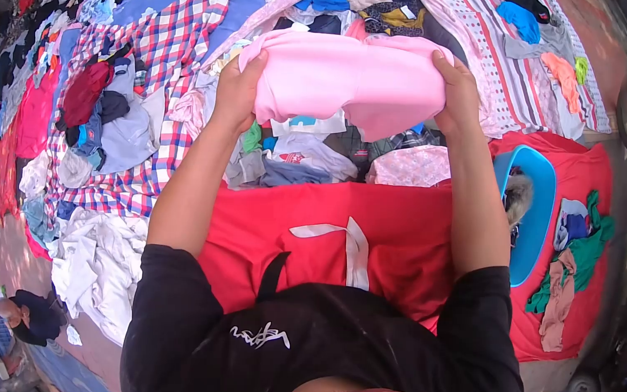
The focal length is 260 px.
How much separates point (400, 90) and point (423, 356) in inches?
13.68

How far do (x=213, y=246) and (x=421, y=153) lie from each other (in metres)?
0.584

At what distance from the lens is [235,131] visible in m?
0.349

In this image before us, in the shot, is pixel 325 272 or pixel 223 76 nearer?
pixel 223 76

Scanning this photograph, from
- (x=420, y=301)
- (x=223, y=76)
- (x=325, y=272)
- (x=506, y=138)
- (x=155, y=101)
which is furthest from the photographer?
(x=155, y=101)

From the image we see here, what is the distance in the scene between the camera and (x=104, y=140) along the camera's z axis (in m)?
0.919

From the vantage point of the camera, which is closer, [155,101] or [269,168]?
[269,168]

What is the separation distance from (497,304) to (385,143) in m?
0.533

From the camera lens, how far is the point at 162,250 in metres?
0.338

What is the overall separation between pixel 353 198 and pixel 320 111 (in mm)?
279

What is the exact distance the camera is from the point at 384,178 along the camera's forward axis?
0.653 meters

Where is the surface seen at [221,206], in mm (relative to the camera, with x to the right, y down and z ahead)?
(-178, 23, 474)

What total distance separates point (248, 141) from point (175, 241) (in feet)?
1.923

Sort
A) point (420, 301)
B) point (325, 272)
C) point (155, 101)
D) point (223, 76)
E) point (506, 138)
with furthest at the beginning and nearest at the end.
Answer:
point (155, 101)
point (506, 138)
point (325, 272)
point (420, 301)
point (223, 76)

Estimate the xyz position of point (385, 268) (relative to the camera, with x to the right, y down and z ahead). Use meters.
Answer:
(0.145, 0.145, 0.481)

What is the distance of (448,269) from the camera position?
0.391m

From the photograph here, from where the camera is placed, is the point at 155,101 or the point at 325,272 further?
the point at 155,101

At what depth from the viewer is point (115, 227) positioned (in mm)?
969

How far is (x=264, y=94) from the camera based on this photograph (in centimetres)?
33.5

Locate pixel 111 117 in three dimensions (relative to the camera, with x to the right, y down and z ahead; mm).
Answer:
(-941, -352, 865)

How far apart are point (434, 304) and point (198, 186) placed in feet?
1.543

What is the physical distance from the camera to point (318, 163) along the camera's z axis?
78.7cm

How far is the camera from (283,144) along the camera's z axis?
805 millimetres
